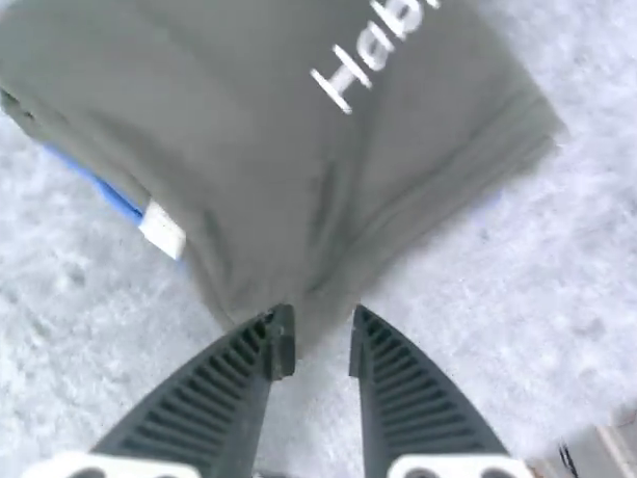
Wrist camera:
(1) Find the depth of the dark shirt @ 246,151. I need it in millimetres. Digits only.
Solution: 200
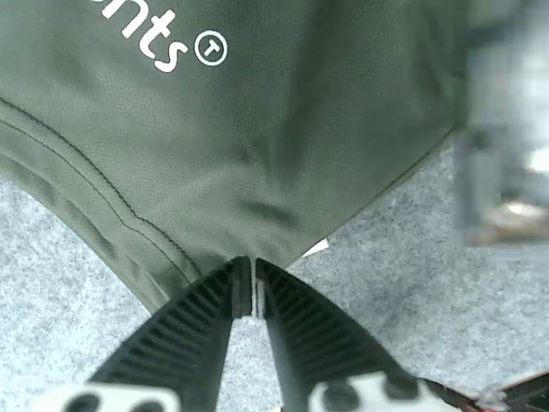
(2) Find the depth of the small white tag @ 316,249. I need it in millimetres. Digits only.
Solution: 181
